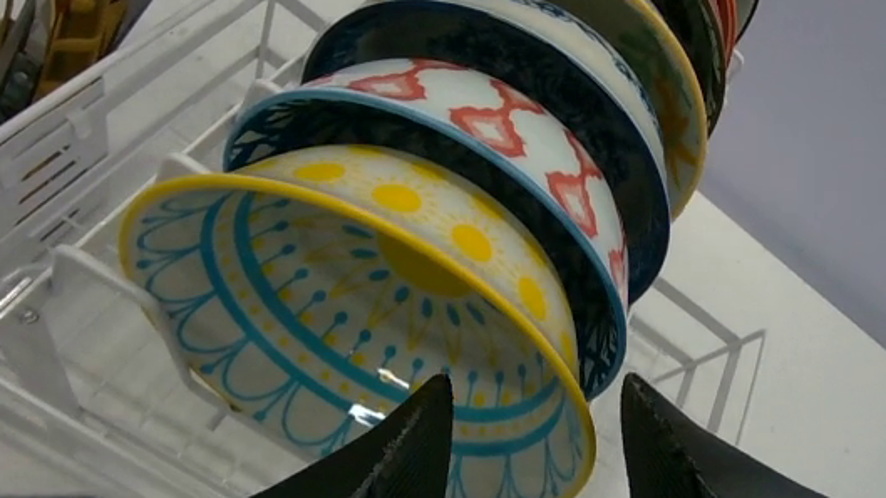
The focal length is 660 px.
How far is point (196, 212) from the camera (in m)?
0.148
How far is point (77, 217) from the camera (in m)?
0.387
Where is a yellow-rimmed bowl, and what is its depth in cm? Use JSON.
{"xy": [312, 285], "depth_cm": 19.6}
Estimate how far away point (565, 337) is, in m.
0.137
